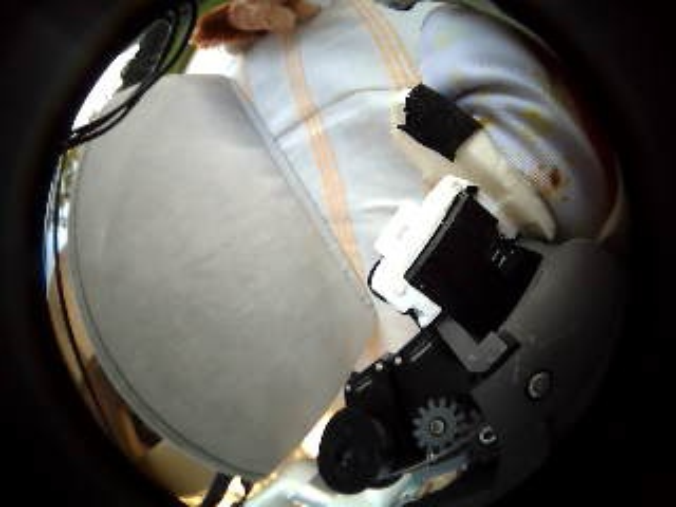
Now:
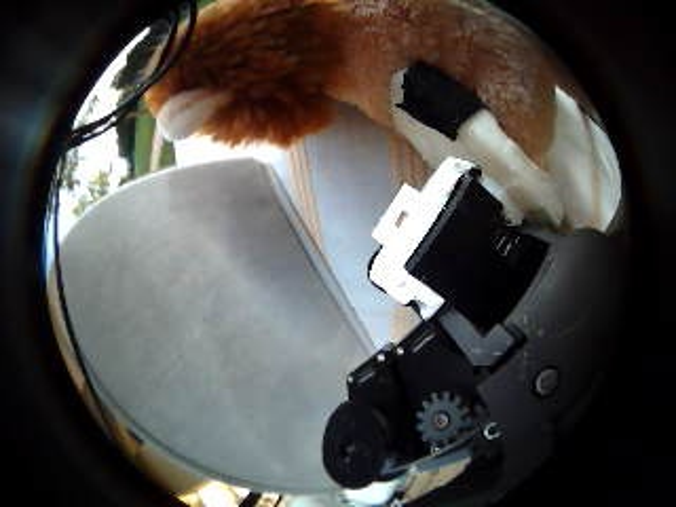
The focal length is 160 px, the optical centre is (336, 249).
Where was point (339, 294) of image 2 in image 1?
[261, 128]
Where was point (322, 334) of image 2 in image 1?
[230, 136]
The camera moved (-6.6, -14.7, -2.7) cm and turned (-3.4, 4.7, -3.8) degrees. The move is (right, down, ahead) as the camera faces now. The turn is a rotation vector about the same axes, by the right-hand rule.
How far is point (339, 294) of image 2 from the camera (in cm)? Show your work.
Same point in image 1: (261, 128)
Lens distortion: too large to triangulate
Estimated depth ≈ 12.0 cm
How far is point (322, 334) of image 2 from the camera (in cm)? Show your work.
Same point in image 1: (230, 136)
Lens distortion: too large to triangulate
Estimated depth ≈ 10.0 cm
